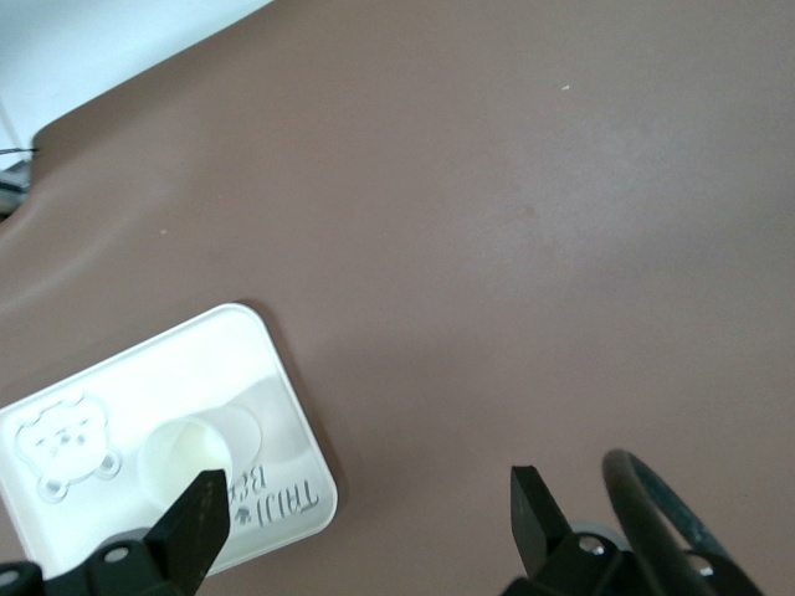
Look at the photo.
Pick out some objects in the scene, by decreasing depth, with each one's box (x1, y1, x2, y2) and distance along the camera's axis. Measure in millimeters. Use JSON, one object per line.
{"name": "white plastic tray", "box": [0, 304, 337, 577], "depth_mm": 462}
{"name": "white cup", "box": [138, 405, 261, 509], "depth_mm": 449}

